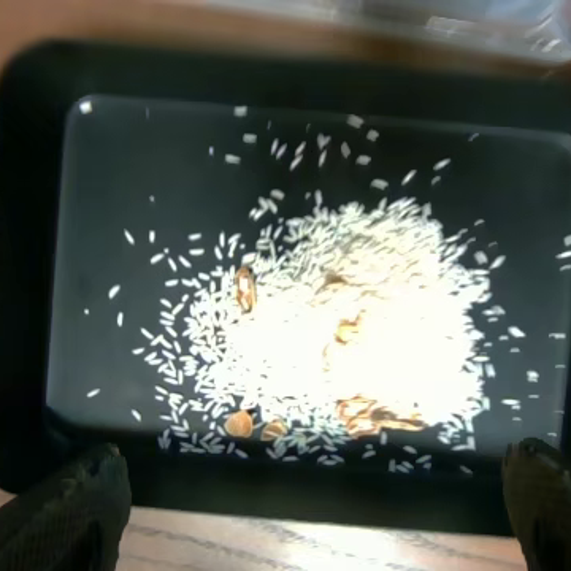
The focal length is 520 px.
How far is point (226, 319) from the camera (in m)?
0.244
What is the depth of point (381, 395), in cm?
24.2
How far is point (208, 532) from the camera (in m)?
0.248
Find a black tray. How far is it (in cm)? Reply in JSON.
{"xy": [114, 113], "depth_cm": 24.3}
